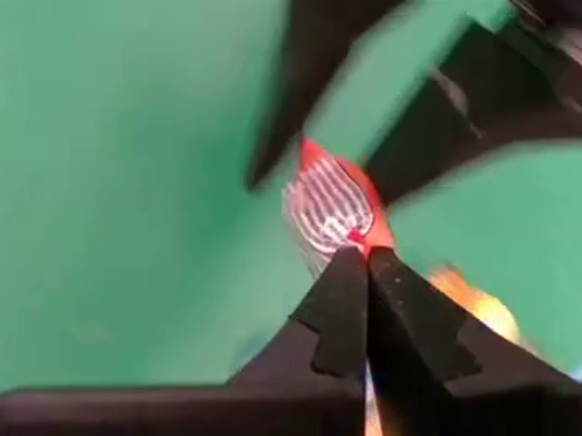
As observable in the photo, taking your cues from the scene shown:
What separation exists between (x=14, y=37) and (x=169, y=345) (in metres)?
0.137

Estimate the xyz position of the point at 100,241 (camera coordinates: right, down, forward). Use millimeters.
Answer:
(-75, 9, 214)

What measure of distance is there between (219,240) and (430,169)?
0.362 feet

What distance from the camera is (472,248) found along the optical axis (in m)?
0.267

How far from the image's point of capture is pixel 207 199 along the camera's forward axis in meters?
0.229

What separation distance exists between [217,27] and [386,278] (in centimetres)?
18.4

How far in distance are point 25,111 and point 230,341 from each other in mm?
122

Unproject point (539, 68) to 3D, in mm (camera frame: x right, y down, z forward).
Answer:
(61, -37, 130)

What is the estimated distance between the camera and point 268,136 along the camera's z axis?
0.139 m

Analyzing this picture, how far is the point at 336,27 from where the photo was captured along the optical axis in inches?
4.69

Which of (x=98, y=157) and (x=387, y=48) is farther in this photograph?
(x=387, y=48)

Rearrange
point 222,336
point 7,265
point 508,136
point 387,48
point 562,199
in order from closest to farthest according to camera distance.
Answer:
1. point 508,136
2. point 7,265
3. point 222,336
4. point 387,48
5. point 562,199

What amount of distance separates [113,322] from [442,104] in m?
0.147

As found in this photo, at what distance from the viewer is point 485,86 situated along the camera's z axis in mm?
140

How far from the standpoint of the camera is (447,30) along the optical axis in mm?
278

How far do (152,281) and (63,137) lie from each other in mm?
67

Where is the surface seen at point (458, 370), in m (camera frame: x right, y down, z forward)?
(0.019, 0.017, 0.062)

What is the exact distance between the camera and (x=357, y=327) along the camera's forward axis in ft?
0.237

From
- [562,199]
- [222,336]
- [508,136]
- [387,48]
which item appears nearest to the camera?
[508,136]

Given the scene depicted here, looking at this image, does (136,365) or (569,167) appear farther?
(569,167)

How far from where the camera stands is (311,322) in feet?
0.242

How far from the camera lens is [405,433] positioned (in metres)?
0.076

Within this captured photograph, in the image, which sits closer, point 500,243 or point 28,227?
point 28,227
